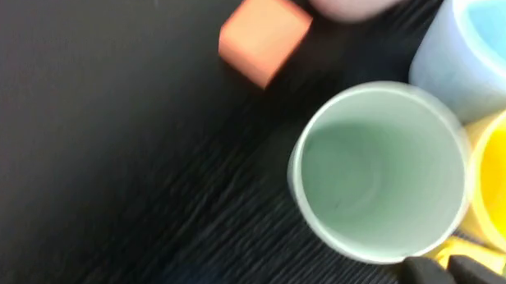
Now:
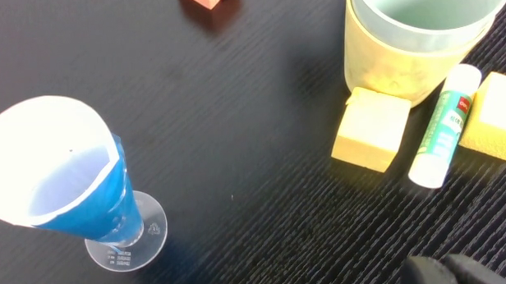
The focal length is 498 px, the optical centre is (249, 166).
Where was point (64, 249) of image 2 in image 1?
out of view
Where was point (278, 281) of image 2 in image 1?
out of view
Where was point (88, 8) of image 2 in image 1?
[106, 43]
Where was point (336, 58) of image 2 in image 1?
hidden
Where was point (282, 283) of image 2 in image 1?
out of view
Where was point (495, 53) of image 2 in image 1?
out of view
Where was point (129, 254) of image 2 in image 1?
out of view
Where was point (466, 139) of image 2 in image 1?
out of view
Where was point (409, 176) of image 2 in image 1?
out of view
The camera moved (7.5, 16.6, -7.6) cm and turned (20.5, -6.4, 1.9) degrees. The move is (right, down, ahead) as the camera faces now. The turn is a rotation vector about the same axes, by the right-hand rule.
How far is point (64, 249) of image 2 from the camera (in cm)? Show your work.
Same point in image 1: out of view, so can't triangulate
Depth ≈ 31.9 cm
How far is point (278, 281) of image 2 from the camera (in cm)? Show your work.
Same point in image 1: out of view, so can't triangulate
Depth ≈ 30.4 cm
